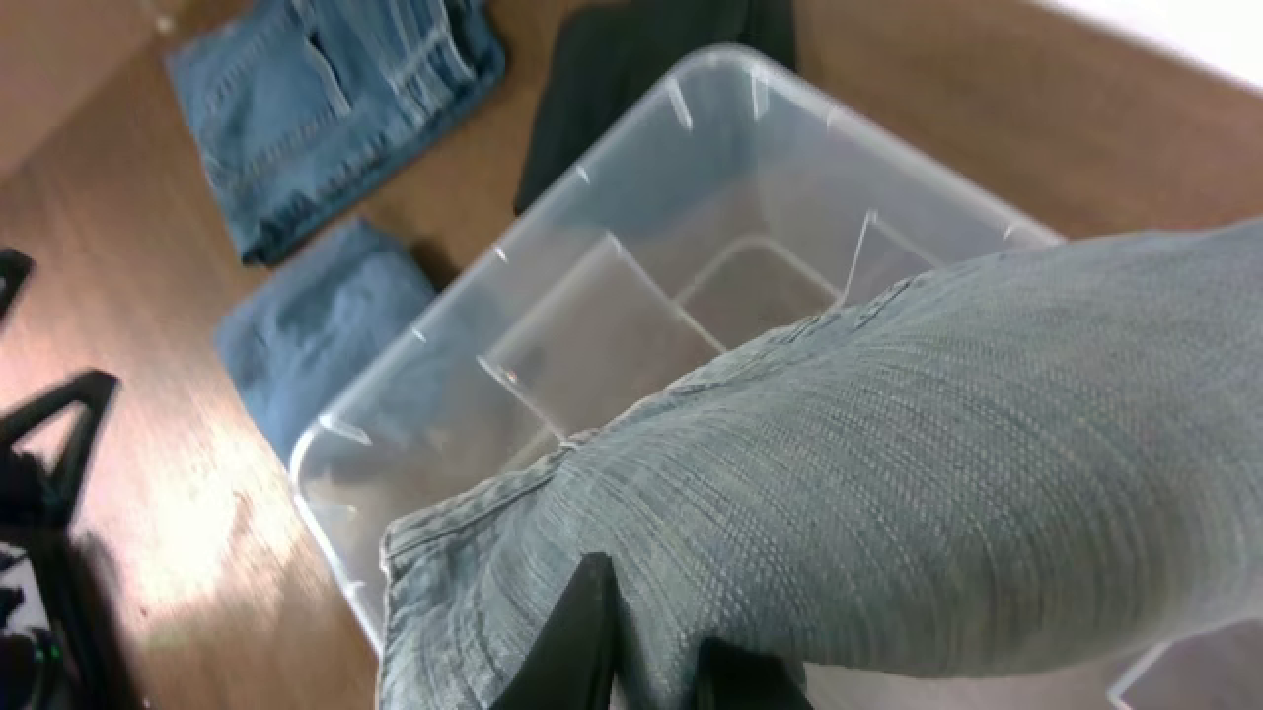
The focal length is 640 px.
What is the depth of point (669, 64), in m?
0.429
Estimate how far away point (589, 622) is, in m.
0.071
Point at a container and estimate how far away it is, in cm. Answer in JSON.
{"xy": [746, 208], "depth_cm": 35.1}
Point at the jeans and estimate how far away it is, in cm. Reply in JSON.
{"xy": [330, 81], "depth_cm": 51.6}
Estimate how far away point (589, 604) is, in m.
0.075
